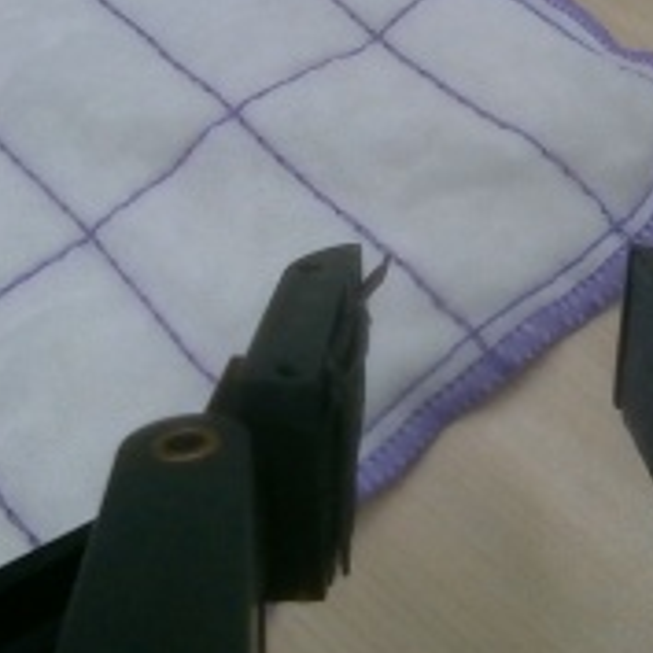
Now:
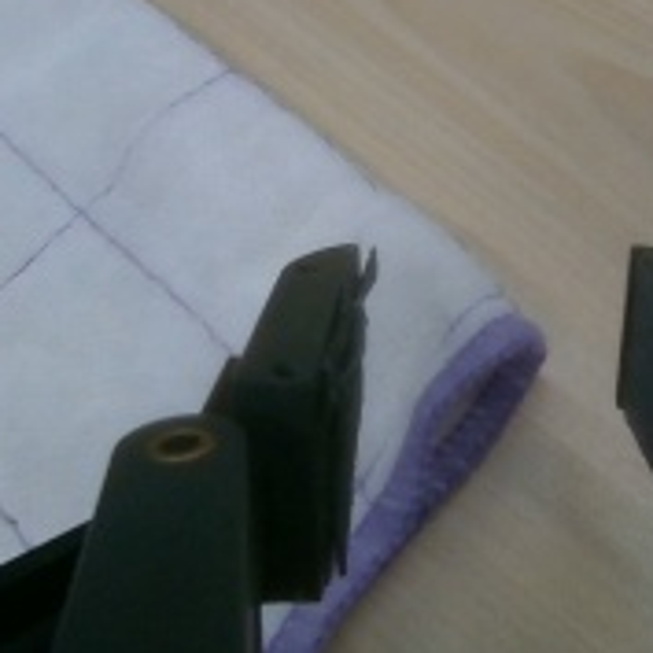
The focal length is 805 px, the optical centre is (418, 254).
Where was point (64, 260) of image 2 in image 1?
[67, 266]
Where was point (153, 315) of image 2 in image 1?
[143, 321]
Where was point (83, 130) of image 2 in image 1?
[89, 148]
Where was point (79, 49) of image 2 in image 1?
[90, 72]
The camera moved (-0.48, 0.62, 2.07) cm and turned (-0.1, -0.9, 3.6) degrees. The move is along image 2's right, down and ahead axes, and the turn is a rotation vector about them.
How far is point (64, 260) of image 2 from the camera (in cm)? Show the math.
In image 1: (67, 266)
Lens distortion: small
With the camera's turn undone = (67, 266) rotated by (0.1, 0.9, -3.6) degrees = (83, 286)
Disparity in y = 286 - 260 = 26 px
Pixels from centre = 286 - 254 = 32 px
Depth = (focal length * move down - pixels from centre * move ahead) / disparity = (805 * 0.62 - 32 * 2.07) / 26 = (499.1 - 66.24) / 26 = 432.86 / 26 = 16.6 cm
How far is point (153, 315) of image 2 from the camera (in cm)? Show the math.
In image 1: (143, 321)
Lens distortion: small
With the camera's turn undone = (143, 321) rotated by (0.1, 0.9, -3.6) degrees = (162, 336)
Disparity in y = 336 - 315 = 21 px
Pixels from centre = 336 - 254 = 82 px
Depth = (focal length * move down - pixels from centre * move ahead) / disparity = (805 * 0.62 - 82 * 2.07) / 21 = (499.1 - 169.74) / 21 = 329.36 / 21 = 15.7 cm
